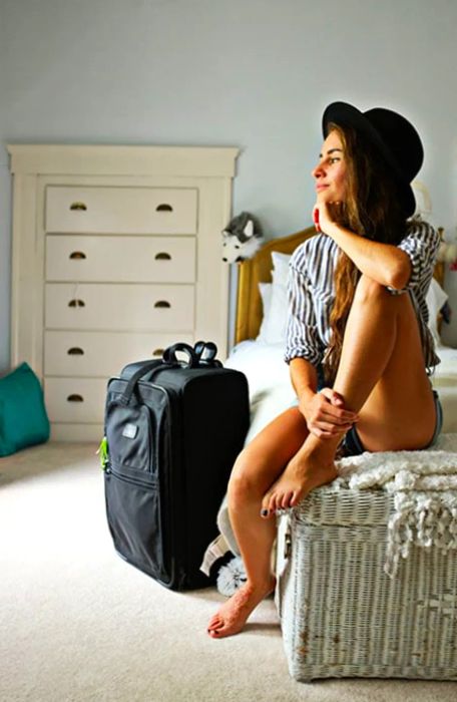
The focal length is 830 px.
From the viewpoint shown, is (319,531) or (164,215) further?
(164,215)

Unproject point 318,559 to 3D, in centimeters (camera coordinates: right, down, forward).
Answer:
(17, 39, 155)

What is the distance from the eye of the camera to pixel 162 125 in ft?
13.2

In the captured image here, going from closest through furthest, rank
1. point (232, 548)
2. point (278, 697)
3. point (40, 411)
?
point (278, 697)
point (232, 548)
point (40, 411)

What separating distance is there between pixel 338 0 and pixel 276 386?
7.94 ft

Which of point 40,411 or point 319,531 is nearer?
point 319,531

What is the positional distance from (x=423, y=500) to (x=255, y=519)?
1.25 ft

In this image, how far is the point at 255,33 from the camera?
3996mm

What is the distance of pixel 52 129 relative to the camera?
13.3 feet

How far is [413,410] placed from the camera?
1.66m

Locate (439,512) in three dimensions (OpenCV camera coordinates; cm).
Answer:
(38, 29, 150)

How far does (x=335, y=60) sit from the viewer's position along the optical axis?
13.1 feet

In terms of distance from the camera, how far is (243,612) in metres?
1.79

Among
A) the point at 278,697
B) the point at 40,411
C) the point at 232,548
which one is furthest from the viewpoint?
the point at 40,411

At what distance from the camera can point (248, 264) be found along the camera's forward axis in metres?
3.96

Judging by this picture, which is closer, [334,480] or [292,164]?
[334,480]

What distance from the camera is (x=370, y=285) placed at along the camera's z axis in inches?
62.9

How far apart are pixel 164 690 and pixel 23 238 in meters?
2.93

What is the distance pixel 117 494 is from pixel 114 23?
8.82 feet

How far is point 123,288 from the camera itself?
159 inches

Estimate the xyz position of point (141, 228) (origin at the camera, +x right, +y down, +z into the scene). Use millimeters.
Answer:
(-418, -592, 4004)

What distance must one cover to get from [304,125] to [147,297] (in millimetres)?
1121

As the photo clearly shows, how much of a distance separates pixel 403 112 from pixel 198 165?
39.8 inches
